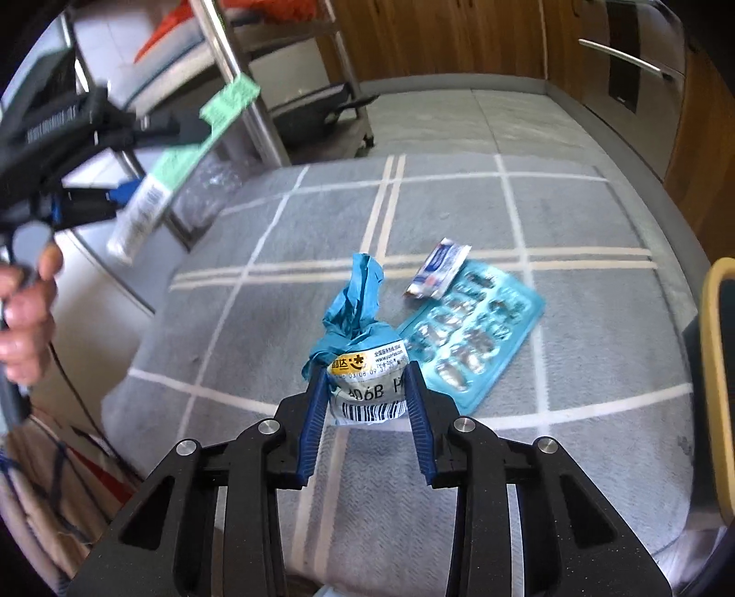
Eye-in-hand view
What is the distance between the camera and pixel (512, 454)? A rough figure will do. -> 3 in
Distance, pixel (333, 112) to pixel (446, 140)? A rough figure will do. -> 15 in
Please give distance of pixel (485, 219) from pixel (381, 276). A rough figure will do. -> 5 in
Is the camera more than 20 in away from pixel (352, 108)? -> yes
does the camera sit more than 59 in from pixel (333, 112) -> no
